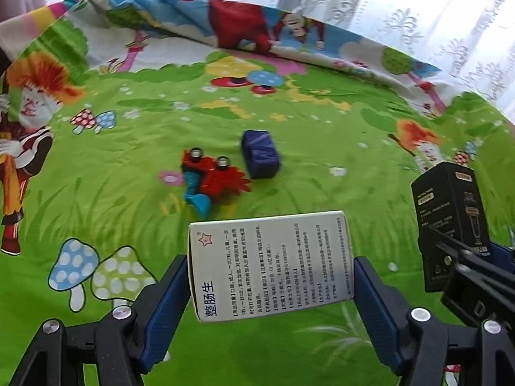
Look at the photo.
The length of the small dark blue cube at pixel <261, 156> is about 5 centimeters.
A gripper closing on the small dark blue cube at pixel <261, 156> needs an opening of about 3 centimeters.
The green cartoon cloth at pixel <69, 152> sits 24 centimeters from the camera.
